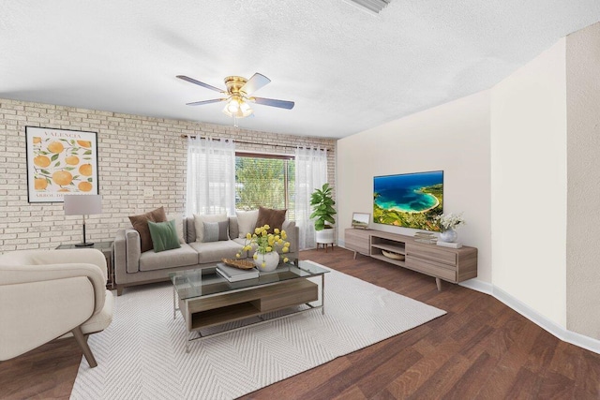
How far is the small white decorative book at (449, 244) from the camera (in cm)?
340.0
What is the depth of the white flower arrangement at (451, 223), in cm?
346.7
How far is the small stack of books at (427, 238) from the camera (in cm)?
387.1
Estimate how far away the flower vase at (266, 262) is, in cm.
275.8
